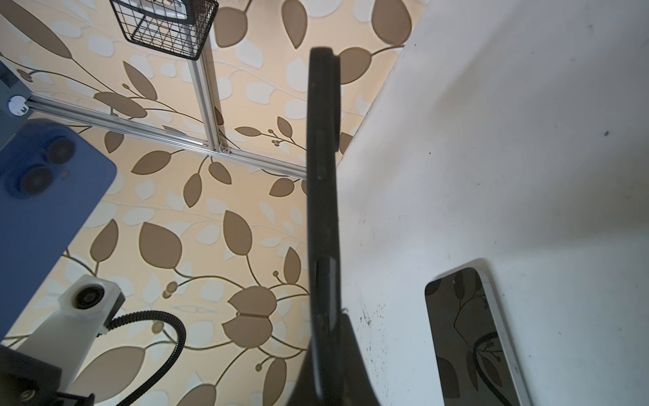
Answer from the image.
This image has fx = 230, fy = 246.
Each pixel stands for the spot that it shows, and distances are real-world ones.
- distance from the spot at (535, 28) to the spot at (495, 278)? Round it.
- 19cm
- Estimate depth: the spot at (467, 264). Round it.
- 20cm
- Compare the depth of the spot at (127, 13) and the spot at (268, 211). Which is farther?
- The spot at (268, 211)
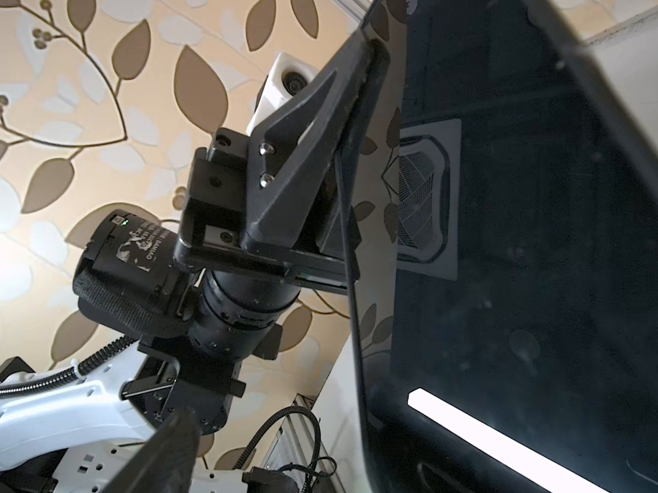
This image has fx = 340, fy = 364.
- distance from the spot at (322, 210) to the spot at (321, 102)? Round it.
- 4cm
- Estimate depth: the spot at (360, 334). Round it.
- 9cm
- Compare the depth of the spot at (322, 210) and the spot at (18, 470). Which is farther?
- The spot at (18, 470)
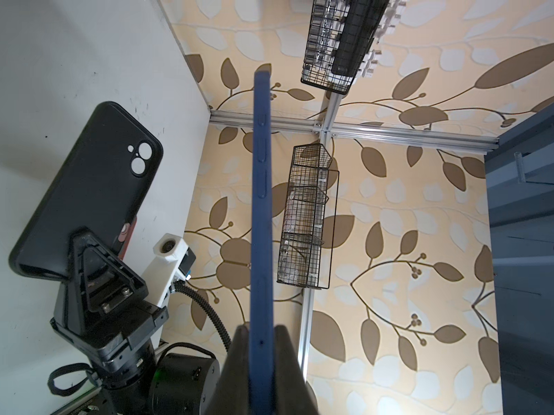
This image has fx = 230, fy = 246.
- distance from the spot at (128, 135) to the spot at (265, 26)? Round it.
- 46cm
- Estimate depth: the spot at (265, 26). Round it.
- 52cm
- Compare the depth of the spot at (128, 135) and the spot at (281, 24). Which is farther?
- The spot at (281, 24)
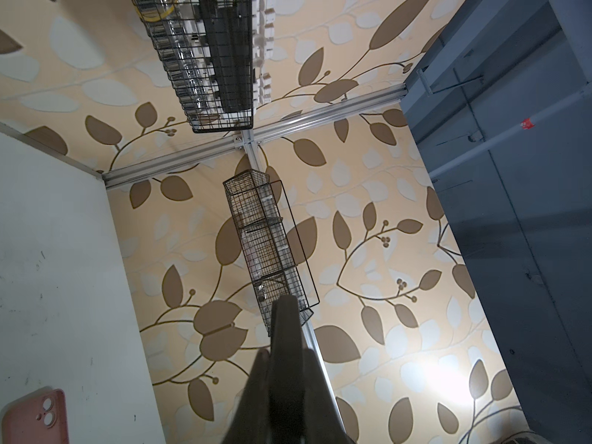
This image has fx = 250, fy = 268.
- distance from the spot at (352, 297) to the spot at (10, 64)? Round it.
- 82cm
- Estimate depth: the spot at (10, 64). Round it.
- 34cm
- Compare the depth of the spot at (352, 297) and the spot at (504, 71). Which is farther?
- The spot at (504, 71)
